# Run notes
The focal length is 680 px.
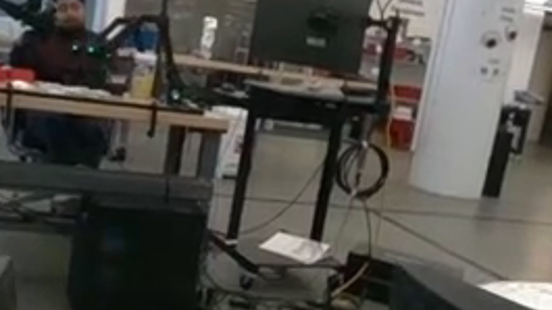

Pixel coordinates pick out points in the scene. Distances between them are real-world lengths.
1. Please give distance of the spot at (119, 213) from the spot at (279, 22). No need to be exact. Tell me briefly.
Looks like 1.0 m.
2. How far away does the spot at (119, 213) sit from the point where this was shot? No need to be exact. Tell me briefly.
The depth is 2.1 m.
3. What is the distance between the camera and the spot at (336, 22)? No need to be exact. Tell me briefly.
About 2.7 m.
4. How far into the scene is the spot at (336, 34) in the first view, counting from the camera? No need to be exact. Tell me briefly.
It's about 2.7 m away.
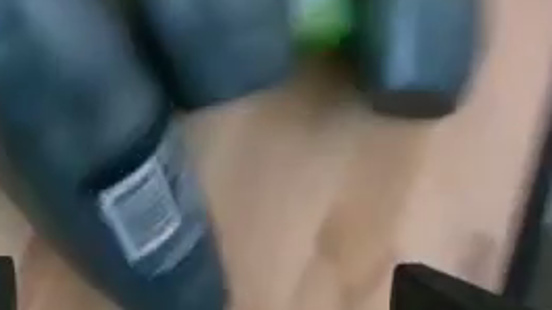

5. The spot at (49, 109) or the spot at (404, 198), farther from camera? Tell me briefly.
Farther: the spot at (404, 198)
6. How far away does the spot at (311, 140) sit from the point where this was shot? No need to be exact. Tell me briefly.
0.2 m, roughly.
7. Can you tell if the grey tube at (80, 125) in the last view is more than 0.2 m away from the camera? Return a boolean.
false
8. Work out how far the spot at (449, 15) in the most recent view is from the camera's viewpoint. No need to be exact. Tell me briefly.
Maybe 0.2 m.
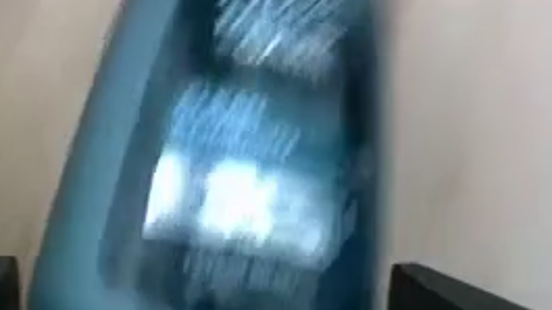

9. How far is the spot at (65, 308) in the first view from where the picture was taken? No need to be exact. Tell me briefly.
2.1 m from the camera.
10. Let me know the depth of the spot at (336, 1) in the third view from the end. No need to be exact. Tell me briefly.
2.7 m or so.
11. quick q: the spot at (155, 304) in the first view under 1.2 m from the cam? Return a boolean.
false
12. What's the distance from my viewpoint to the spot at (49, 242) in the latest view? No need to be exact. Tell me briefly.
Approximately 0.1 m.
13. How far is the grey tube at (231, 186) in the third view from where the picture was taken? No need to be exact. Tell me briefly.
I'd say 0.1 m.
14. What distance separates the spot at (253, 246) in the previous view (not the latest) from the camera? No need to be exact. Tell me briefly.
The depth is 0.2 m.
